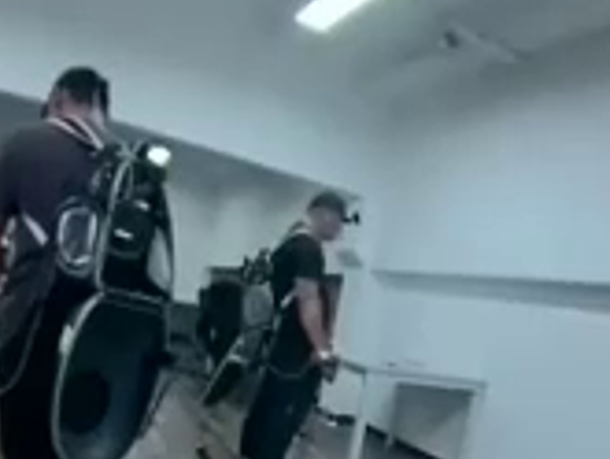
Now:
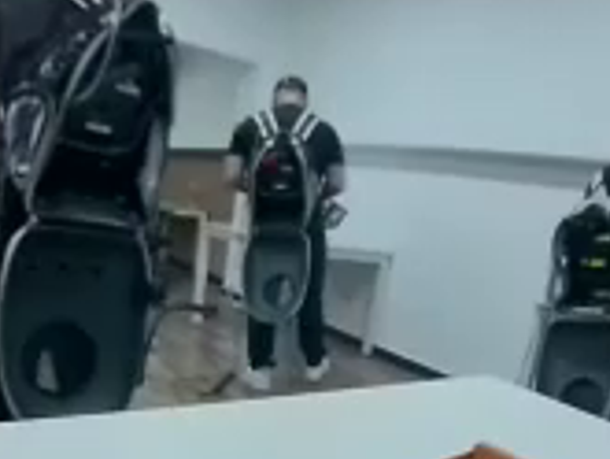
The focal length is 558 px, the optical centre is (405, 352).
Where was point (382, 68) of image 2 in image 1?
[481, 203]
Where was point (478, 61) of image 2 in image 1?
[573, 195]
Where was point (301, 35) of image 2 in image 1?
[404, 171]
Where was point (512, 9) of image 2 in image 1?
[604, 144]
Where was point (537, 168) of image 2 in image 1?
out of view
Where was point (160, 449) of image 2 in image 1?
out of view
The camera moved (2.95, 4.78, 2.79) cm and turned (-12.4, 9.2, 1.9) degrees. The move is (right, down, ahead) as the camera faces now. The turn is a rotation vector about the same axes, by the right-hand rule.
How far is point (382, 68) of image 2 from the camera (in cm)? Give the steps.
Same point in image 1: (481, 203)
Lens distortion: too large to triangulate
Depth ≈ 357.5 cm
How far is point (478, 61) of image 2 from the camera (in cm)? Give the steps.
Same point in image 1: (573, 195)
Lens distortion: too large to triangulate
Depth ≈ 305.7 cm
